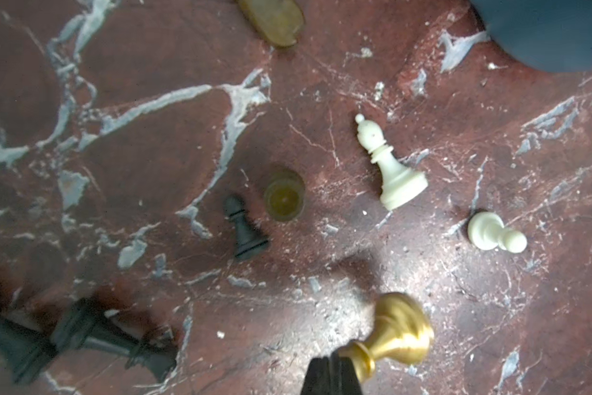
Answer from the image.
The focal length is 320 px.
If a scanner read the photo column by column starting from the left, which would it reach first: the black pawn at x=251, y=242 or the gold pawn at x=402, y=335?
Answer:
the black pawn
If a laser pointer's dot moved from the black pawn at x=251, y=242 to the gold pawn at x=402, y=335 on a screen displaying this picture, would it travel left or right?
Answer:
right
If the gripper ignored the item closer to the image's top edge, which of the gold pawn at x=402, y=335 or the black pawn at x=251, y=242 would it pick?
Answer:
the gold pawn
